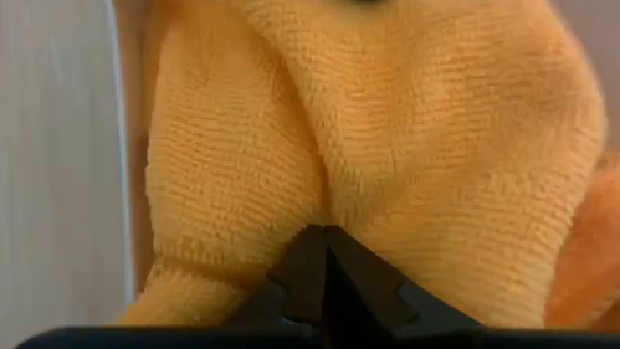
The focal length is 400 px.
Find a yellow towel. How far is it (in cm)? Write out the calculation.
Position in the image: (392, 118)
Endpoints: (150, 134), (603, 137)
Size in pixels = sqrt((603 - 150)^2 + (137 - 134)^2) = 453 px
True size: about 10.8 cm
Depth = focal length * true size / size in pixels = 400 * 10.8 / 453 = 9.5 cm
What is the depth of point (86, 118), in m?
0.16
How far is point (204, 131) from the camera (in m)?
0.10
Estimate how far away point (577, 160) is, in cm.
8.7
